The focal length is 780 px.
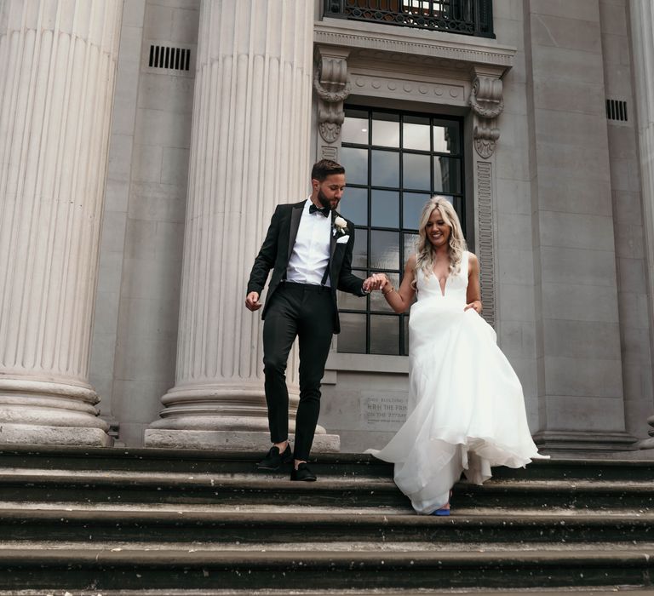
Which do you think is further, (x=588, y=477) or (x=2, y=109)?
(x=2, y=109)

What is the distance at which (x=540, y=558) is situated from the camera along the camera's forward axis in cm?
496

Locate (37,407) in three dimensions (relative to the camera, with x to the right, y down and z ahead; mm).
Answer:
(-2652, 1001, 7105)

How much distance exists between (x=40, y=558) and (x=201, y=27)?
22.5ft

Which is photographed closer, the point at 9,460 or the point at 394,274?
the point at 9,460

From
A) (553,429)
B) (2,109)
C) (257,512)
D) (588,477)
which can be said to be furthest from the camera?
(553,429)

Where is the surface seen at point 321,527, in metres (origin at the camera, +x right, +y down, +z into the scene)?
(-0.04, 1.57, 5.30)

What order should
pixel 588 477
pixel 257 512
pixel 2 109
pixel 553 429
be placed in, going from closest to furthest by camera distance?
pixel 257 512 < pixel 588 477 < pixel 2 109 < pixel 553 429

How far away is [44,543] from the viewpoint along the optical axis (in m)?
4.99

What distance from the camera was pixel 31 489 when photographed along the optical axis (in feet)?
18.3

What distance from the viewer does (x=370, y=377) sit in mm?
11656

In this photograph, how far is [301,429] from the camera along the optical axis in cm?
607

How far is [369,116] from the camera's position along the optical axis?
13.0m

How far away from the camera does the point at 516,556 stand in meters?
4.97

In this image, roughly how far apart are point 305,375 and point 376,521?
52.8 inches

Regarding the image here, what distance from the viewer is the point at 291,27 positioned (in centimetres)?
891

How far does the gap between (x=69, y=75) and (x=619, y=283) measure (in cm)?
885

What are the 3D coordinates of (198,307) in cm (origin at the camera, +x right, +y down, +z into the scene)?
(-137, 10, 828)

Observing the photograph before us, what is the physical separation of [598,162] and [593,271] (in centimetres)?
186

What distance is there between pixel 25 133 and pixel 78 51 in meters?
1.09

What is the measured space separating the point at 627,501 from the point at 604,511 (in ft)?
0.76

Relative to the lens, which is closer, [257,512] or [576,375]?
[257,512]

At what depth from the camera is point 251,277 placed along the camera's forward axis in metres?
6.50
